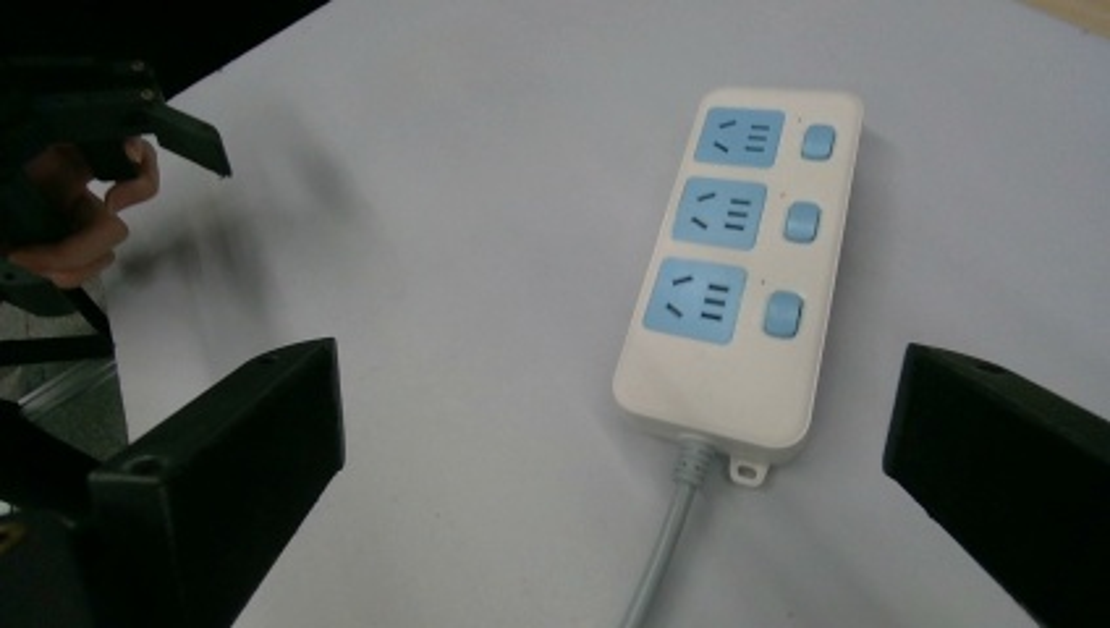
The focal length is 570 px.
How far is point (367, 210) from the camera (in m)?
0.336
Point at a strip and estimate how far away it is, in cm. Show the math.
Location: (739, 262)
Opposite edges: (625, 341), (818, 374)
Apparent size = √((818 − 625)² + (374 − 341)²) = 196 px
Physical size ≈ 7.0 cm
Depth = focal length × physical size ÷ apparent size = 570 × 7.0 ÷ 196 = 20.4 cm
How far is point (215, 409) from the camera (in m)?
0.070
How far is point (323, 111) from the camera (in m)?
0.395
